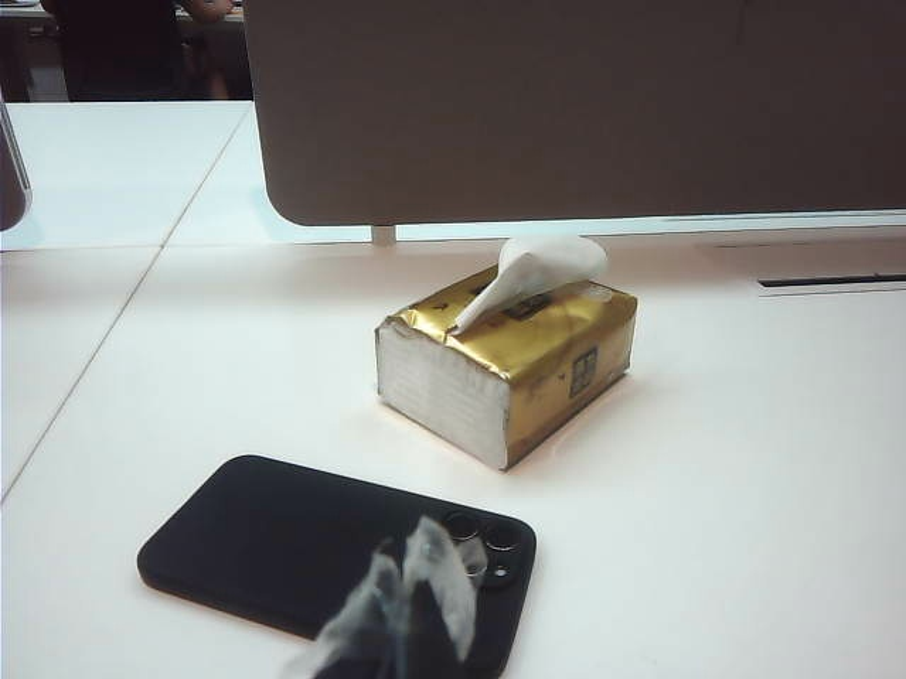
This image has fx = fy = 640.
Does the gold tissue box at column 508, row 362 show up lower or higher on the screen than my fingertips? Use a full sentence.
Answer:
The gold tissue box at column 508, row 362 is higher in the picture.
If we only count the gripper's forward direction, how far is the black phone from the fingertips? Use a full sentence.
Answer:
The forward offset of the black phone from the gripper's fingertips along the gripper's pointing direction is 13.4cm.
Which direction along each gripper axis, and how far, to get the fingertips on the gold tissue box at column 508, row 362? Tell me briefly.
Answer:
It's 2.9cm right, 8.6cm down and 21.2cm forward in the gripper's frame.
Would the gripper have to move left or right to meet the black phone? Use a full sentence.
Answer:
Relative to my fingers, the black phone is on my left.
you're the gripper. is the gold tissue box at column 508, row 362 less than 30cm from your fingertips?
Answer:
Yep.
